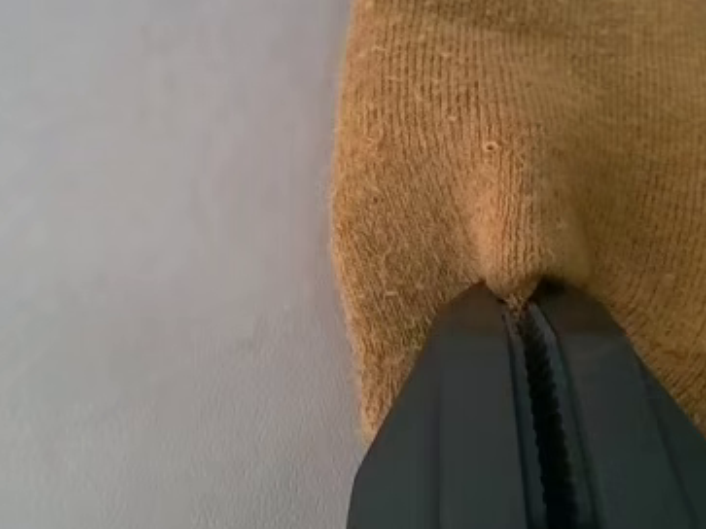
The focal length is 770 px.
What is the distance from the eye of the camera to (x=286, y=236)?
4.32 inches

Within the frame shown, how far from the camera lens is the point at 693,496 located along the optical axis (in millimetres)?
61

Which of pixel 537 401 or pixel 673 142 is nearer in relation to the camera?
pixel 537 401

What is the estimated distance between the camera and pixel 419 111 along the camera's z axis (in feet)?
0.348

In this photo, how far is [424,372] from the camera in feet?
0.248

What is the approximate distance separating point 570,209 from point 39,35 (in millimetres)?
84

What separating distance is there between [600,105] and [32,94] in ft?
0.276

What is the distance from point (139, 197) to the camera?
0.371 ft

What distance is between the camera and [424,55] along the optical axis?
0.360 ft

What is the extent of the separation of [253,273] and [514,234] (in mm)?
37

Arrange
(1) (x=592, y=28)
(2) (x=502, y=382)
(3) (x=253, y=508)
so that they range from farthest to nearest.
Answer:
(1) (x=592, y=28) > (3) (x=253, y=508) > (2) (x=502, y=382)

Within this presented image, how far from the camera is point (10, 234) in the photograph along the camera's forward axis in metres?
0.110

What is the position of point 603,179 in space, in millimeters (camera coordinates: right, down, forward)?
(36, -12, 106)

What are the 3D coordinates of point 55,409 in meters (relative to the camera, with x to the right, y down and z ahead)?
(-0.037, 0.018, 0.102)

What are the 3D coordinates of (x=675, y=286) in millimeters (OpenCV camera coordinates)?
(44, 3, 101)

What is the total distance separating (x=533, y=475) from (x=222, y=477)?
4.8 cm

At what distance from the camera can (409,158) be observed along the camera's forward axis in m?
0.104

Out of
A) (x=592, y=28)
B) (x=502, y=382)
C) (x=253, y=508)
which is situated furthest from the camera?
(x=592, y=28)

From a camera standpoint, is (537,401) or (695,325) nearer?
(537,401)

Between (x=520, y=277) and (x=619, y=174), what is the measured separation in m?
0.029

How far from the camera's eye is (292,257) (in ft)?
0.355

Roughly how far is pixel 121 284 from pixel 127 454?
23mm

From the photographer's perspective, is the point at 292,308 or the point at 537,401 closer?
the point at 537,401
